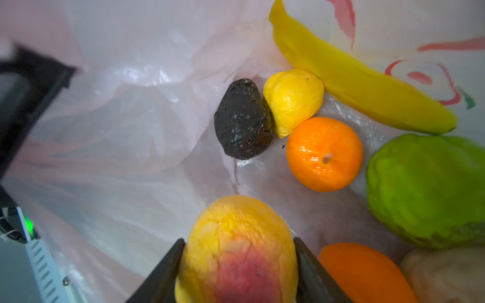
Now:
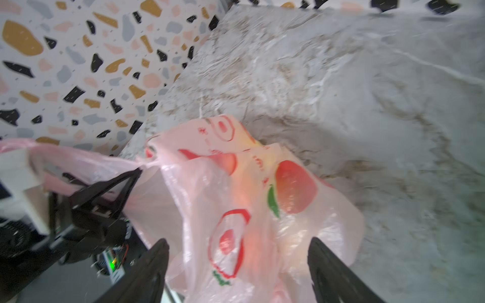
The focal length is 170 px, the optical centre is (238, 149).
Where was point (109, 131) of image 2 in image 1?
out of view
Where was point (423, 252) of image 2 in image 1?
out of view
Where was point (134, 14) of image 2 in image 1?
out of view
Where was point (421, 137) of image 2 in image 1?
out of view
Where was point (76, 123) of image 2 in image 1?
out of view
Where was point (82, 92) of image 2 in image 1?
out of view
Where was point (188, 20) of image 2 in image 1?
out of view
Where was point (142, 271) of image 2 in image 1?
on the gripper
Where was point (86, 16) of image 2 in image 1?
out of view
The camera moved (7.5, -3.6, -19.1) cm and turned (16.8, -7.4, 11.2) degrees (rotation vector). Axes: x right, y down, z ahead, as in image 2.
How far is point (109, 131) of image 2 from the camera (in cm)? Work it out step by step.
Same point in image 1: out of view, so can't triangulate
Depth ≈ 60.3 cm
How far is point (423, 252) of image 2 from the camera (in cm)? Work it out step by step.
Same point in image 1: out of view, so can't triangulate
Depth ≈ 22.8 cm
